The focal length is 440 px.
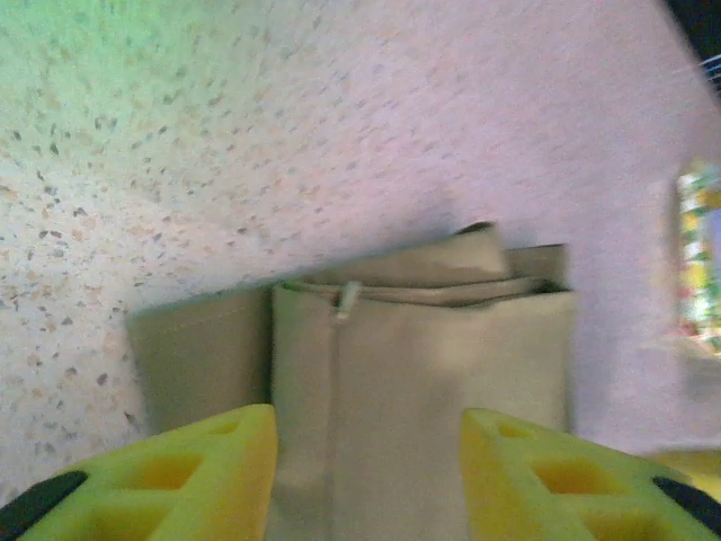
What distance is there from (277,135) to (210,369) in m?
0.10

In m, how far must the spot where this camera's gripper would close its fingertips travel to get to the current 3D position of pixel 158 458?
0.04

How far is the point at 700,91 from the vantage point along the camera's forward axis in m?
0.54

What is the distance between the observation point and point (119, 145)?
0.14m

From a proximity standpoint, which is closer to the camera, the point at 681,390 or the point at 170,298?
the point at 170,298

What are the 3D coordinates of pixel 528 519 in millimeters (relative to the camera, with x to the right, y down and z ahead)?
(22, 33, 57)

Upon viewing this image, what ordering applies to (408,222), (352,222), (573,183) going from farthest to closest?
(573,183), (408,222), (352,222)

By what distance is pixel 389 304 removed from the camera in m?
0.18

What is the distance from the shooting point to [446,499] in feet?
0.62

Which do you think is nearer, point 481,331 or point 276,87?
point 276,87

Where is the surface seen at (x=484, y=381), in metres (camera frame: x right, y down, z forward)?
(0.060, 0.053, 0.210)

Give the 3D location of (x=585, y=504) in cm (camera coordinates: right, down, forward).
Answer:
(3.0, 3.1, 5.7)

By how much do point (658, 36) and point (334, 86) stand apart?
453mm

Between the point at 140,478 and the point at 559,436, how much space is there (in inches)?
2.73

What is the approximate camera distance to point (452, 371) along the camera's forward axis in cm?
19.8

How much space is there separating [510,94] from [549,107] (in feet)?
0.16

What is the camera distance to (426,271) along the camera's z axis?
0.19 metres

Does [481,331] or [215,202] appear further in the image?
[481,331]

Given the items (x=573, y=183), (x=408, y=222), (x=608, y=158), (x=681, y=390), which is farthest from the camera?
(x=681, y=390)

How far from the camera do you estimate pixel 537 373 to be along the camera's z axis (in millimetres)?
220

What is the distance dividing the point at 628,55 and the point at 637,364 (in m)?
0.29

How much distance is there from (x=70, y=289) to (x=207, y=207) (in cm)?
5.1

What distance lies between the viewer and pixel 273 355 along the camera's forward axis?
15.8 cm

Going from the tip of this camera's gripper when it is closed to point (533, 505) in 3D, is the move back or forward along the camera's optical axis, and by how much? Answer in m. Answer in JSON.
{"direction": "back", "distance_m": 0.036}

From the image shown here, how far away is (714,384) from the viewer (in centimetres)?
50.7

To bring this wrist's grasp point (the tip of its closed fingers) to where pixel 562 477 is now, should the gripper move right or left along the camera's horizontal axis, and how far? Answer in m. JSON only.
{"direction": "right", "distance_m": 0.032}

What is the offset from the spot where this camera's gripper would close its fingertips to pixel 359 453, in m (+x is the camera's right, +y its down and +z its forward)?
(-0.001, 0.035, 0.072)
